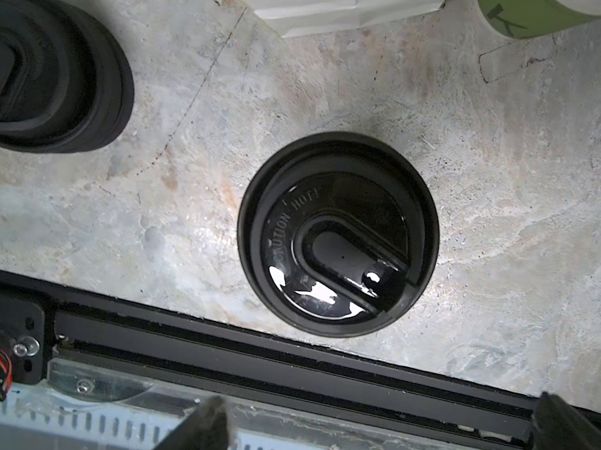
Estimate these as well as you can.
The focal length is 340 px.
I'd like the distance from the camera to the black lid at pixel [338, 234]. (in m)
That's 0.138 metres.
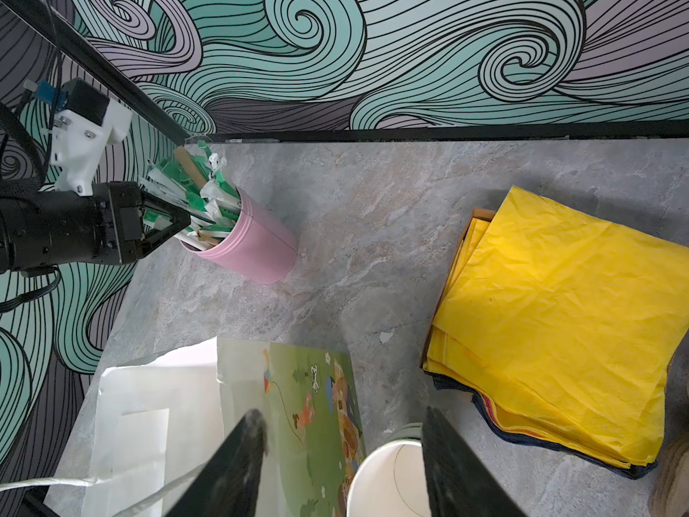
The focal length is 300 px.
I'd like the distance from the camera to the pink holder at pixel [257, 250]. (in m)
That's 0.437 metres.
